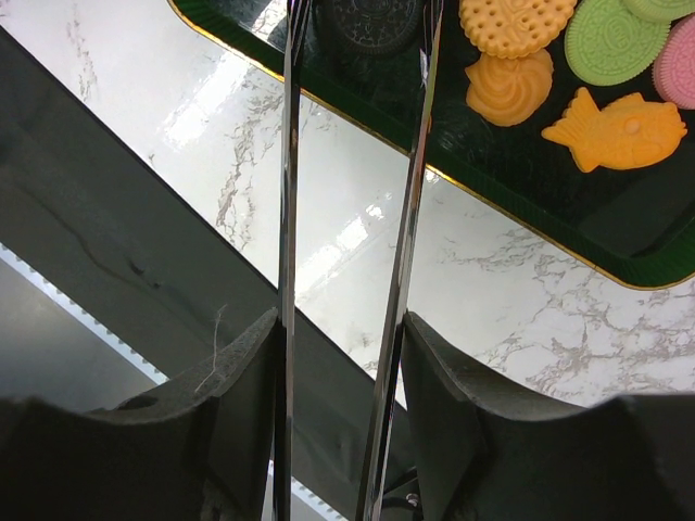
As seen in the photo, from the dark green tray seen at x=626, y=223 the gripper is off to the left.
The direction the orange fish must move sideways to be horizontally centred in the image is left.
